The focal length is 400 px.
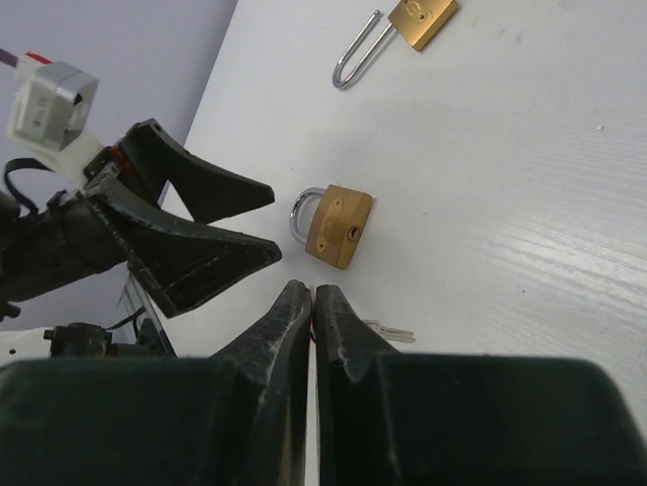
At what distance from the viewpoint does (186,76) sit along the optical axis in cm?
76.6

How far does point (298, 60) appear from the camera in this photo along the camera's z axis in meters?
0.503

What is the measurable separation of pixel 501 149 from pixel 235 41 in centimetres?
59.5

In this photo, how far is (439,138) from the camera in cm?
30.1

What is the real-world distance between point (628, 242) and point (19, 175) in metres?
0.825

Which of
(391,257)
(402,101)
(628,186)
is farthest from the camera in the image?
(402,101)

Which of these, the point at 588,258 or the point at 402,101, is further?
the point at 402,101

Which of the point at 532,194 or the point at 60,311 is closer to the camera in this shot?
the point at 532,194

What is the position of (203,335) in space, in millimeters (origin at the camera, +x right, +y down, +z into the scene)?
(-152, 123, 511)

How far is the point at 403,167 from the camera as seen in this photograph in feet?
1.052

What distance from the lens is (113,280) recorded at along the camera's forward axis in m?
0.817

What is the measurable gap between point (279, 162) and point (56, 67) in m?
0.266

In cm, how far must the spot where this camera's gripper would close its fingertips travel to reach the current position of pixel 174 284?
14.1

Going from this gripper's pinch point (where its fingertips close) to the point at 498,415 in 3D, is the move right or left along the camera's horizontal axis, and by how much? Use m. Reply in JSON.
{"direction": "right", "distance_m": 0.016}

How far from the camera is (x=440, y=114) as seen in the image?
1.004ft

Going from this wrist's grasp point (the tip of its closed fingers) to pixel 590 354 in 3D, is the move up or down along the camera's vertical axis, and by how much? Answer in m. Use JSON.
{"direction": "down", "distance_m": 0.038}

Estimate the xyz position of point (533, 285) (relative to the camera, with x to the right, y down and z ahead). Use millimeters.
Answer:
(120, 25, 223)

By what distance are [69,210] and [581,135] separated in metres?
0.327

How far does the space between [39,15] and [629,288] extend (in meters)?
0.823

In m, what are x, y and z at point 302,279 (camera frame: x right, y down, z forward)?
(-0.018, 0.038, 0.382)

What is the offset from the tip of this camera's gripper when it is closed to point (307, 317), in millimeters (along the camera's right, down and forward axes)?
(-1, 1, -46)

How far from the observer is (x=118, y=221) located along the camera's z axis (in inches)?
9.00

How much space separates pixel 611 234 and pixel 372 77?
256 millimetres

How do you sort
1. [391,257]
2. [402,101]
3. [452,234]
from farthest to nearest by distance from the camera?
[402,101] → [391,257] → [452,234]

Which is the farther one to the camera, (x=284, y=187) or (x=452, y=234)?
(x=284, y=187)

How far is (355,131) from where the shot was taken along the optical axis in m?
0.379

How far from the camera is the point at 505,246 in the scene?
0.240 m
